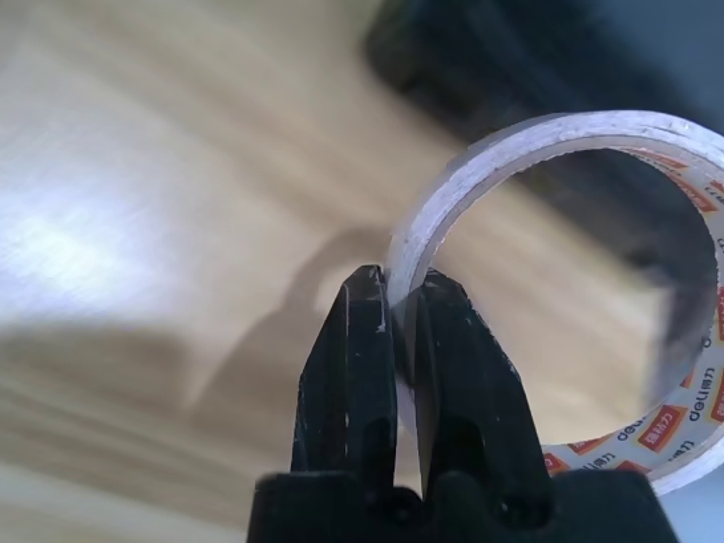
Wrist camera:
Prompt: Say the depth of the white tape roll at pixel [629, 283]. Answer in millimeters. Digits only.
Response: 262

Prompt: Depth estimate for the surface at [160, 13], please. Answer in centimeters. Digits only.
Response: 16.0

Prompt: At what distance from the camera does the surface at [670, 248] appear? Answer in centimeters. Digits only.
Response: 23.9

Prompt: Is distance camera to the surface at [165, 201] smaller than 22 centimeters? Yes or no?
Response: yes

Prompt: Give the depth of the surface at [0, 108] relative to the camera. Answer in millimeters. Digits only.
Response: 136

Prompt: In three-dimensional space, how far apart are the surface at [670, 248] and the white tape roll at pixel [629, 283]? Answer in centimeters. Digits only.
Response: 2.9

